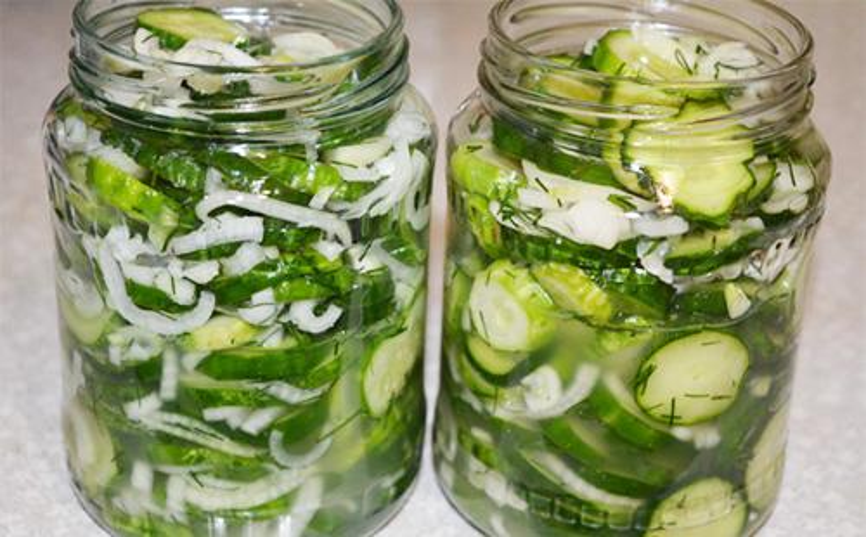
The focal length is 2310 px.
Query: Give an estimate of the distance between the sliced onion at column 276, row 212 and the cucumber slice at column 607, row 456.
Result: My estimate is 11.3 centimetres.
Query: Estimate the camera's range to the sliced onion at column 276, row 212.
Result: Somewhere near 57.6 centimetres.
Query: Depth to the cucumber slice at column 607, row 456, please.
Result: Estimated at 61.2 centimetres.
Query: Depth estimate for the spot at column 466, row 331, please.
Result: 62.6 centimetres.
